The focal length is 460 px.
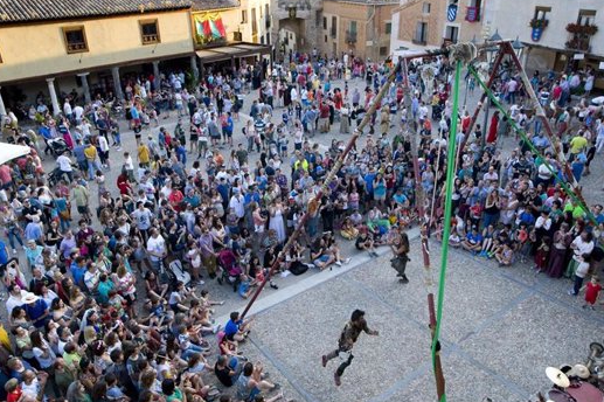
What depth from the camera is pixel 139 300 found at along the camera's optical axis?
11568 mm

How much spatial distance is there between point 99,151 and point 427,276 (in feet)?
52.0

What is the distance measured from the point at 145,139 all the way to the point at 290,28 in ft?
140

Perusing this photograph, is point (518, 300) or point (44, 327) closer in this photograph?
point (44, 327)

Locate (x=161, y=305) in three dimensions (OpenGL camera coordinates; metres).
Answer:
(-3.10, -2.30, -10.14)

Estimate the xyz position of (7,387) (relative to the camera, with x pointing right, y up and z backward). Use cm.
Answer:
(-448, -283, -699)

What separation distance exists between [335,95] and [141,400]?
19336 mm

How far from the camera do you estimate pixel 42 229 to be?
39.4 ft

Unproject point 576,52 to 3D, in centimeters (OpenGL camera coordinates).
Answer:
(1653, 899, -2771)

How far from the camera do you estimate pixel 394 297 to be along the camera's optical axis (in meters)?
11.6

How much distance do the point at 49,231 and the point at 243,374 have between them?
291 inches

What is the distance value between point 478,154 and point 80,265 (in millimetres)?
13087

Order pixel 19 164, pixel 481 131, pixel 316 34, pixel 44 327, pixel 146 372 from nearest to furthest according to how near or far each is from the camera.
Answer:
pixel 146 372
pixel 44 327
pixel 19 164
pixel 481 131
pixel 316 34

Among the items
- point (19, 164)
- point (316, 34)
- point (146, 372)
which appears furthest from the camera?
point (316, 34)

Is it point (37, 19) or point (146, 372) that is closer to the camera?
point (146, 372)

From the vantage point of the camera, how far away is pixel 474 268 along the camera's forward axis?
1271cm

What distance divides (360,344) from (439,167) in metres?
7.77

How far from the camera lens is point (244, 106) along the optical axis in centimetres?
2838

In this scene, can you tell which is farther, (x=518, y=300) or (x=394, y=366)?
(x=518, y=300)

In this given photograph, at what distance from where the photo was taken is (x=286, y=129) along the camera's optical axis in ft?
75.0

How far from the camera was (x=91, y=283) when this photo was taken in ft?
32.3

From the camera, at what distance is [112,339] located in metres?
7.96

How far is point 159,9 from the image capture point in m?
28.3
